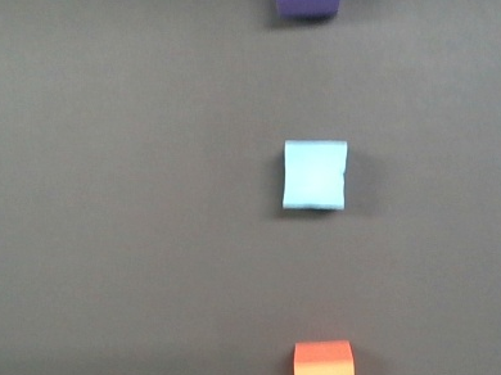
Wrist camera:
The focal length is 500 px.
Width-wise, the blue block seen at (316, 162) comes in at 5.6 cm.
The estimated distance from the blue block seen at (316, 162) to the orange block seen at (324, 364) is 20.4 cm.
